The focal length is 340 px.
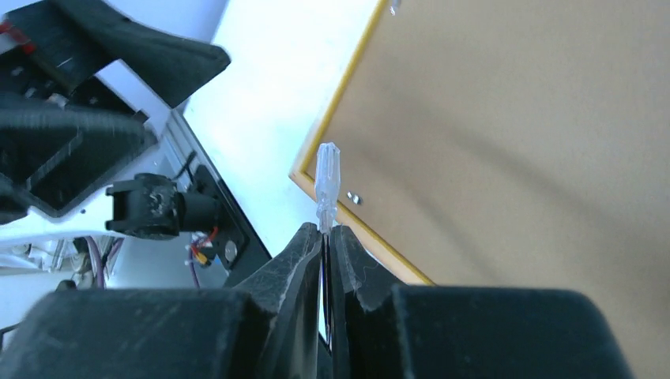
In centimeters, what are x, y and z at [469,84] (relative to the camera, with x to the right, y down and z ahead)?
(11.9, -9.1, 29.5)

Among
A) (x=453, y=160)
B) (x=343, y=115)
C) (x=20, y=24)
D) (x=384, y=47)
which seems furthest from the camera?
(x=343, y=115)

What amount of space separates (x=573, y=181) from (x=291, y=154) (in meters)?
0.315

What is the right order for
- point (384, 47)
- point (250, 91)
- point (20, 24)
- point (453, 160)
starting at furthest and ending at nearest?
point (250, 91) > point (384, 47) > point (453, 160) > point (20, 24)

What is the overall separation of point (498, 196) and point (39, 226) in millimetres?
526

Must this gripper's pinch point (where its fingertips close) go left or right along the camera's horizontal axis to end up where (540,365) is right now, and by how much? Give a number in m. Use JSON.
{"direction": "right", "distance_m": 0.021}

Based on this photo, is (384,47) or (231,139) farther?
(231,139)

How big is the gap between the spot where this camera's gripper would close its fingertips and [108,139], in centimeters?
11.7

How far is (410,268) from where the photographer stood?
31.5 centimetres

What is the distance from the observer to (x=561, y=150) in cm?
24.6

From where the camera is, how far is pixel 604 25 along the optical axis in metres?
0.235

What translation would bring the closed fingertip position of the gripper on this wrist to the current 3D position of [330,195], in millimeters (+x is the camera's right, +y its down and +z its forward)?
(2, -16, -7)

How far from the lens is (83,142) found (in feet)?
0.560

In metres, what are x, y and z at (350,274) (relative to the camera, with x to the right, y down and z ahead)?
(0.005, 0.022, 0.089)

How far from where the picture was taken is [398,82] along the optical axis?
345 mm

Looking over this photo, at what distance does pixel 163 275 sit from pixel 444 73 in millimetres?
636

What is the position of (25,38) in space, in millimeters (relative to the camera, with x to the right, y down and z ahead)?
(-190, -93, 210)

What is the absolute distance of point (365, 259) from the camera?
0.100 m

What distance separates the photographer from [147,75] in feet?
0.828

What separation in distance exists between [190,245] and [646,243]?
1.978 feet

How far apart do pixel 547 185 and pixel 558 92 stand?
0.069m

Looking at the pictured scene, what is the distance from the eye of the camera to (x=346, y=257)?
101 millimetres

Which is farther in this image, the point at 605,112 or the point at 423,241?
the point at 423,241

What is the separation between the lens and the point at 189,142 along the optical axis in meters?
0.649

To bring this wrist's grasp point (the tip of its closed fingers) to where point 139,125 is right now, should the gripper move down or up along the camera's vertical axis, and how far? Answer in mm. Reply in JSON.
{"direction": "up", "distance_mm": 49}

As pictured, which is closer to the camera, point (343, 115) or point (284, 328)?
point (284, 328)
